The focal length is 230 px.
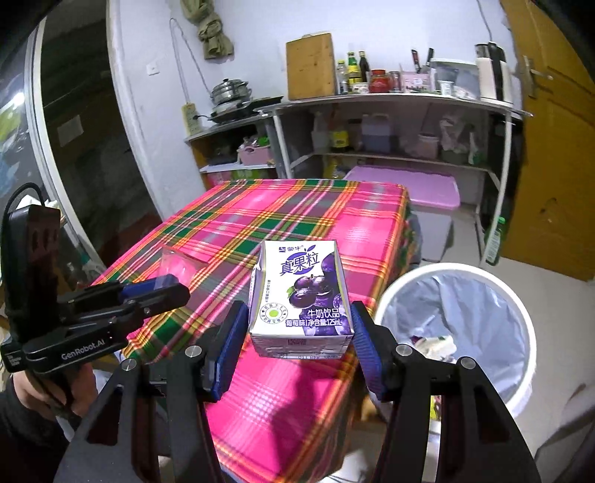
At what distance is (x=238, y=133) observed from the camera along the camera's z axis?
4.189ft

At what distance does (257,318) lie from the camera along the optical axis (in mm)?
110

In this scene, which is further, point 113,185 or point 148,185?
point 113,185

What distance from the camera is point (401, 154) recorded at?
3.318 ft

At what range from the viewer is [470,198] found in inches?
41.54

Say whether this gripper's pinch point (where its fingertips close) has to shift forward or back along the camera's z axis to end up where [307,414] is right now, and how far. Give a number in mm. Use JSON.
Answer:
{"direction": "forward", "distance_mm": 34}

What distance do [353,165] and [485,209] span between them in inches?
32.34

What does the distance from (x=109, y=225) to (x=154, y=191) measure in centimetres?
164.7

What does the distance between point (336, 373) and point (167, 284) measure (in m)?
0.17

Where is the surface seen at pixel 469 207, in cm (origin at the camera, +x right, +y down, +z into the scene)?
(106.6, -25.8, 109.1)

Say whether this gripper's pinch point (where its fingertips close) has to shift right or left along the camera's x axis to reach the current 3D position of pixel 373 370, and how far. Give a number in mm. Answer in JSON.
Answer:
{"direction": "right", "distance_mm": 28}

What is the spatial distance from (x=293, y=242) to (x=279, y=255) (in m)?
0.01

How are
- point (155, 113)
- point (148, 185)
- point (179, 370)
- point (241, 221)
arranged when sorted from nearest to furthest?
point (179, 370)
point (241, 221)
point (155, 113)
point (148, 185)

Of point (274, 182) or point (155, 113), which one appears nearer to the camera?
point (274, 182)

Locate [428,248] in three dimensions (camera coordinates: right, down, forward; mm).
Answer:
(585, -7, 893)

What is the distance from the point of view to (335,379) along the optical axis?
187 millimetres

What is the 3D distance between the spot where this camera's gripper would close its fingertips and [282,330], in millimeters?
25

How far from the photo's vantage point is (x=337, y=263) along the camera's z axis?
13.6 cm

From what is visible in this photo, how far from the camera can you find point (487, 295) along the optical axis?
0.832 feet

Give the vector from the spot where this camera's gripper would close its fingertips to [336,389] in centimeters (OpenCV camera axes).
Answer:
(3.6, 9.2, 5.1)

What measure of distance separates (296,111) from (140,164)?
1052mm

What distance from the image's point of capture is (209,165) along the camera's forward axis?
1.46 m

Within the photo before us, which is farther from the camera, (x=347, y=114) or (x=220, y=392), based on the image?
(x=347, y=114)

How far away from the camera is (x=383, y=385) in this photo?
63 millimetres

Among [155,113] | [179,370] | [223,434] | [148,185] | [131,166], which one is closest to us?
[179,370]

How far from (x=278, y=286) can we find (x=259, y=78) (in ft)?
5.58

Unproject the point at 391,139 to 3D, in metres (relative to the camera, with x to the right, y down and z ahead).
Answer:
(0.498, -0.574, 1.021)
